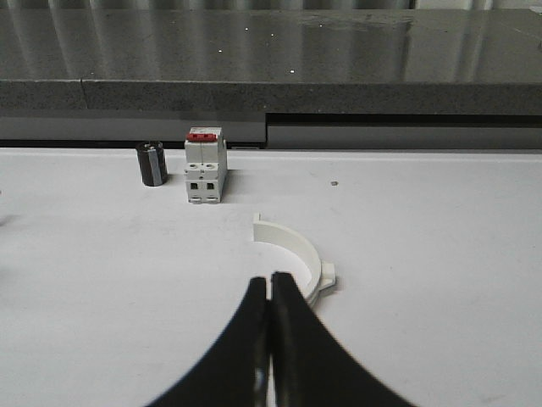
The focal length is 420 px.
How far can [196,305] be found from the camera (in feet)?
1.09

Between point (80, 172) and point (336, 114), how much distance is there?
13.23 inches

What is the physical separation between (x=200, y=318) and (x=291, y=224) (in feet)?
0.47

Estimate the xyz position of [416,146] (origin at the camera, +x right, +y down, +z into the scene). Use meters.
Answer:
(0.200, -0.064, 0.566)

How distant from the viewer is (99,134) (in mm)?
577

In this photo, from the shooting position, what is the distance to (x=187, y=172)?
441 mm

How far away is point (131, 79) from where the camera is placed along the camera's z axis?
522 millimetres

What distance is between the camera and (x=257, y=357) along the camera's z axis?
76mm

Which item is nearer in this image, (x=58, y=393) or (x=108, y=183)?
(x=58, y=393)

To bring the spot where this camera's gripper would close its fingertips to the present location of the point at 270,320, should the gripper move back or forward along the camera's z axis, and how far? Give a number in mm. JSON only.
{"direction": "back", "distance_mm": 26}

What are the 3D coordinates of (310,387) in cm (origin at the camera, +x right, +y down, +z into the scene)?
(0.6, 3.0, 6.5)

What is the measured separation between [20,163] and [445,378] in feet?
1.76

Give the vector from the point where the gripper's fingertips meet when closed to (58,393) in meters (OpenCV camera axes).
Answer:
(-0.138, 0.096, 0.154)

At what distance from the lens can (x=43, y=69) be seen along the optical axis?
0.56m

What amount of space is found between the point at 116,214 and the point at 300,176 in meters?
0.21

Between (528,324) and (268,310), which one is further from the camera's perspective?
(528,324)

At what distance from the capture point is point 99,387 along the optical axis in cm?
27.5

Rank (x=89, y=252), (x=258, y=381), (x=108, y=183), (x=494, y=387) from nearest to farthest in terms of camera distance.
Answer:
(x=258, y=381)
(x=494, y=387)
(x=89, y=252)
(x=108, y=183)

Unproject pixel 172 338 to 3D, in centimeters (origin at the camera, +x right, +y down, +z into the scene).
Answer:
(-7.0, 10.6, 30.7)

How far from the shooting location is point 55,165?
53.6 cm

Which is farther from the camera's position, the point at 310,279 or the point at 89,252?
the point at 89,252

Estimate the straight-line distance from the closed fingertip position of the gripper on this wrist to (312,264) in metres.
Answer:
0.24

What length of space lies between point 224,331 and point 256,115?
48.4 cm

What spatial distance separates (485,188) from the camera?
482 millimetres

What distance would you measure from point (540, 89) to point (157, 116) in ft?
1.55

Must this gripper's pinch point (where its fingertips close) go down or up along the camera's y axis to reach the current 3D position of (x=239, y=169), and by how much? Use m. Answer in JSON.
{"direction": "up", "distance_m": 0.063}

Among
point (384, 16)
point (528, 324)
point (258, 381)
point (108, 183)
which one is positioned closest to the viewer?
point (258, 381)
